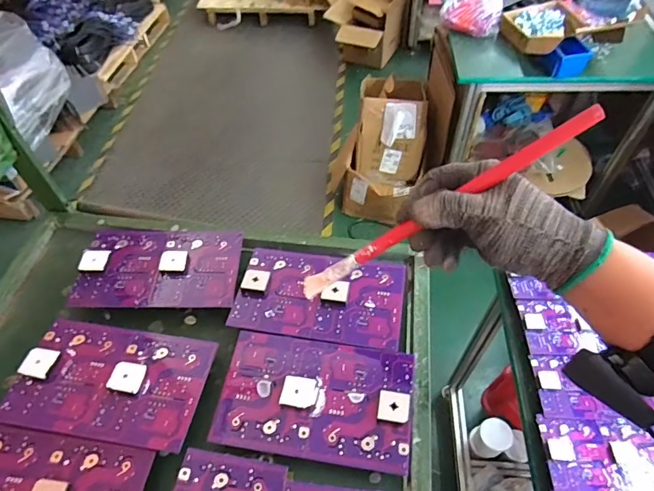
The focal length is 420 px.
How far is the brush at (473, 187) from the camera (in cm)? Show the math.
Edges: (303, 291), (604, 111)
Real span across the line of sight ≈ 31.0 cm
Span in pixels = √((604 − 303)² + (291 − 111)²) = 351 px
Depth = focal length × real span ÷ span in pixels = 420 × 31.0 ÷ 351 = 37.1 cm
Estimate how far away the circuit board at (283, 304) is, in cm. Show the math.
Edges: (239, 288), (405, 309)
Real span across the line of sight ≈ 20.6 cm
Span in pixels = √((405 − 239)² + (309 − 288)²) = 167 px
Depth = focal length × real span ÷ span in pixels = 420 × 20.6 ÷ 167 = 51.8 cm
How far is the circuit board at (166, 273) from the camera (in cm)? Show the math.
Edges: (77, 268), (239, 270)
Real span across the line of sight ≈ 20.9 cm
Span in pixels = √((239 − 77)² + (270 − 268)²) = 162 px
Depth = focal length × real span ÷ span in pixels = 420 × 20.9 ÷ 162 = 54.2 cm
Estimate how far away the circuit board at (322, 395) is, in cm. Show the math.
Edges: (223, 386), (411, 416)
Real span across the line of sight ≈ 20.1 cm
Span in pixels = √((411 − 223)² + (416 − 386)²) = 190 px
Depth = focal length × real span ÷ span in pixels = 420 × 20.1 ÷ 190 = 44.4 cm
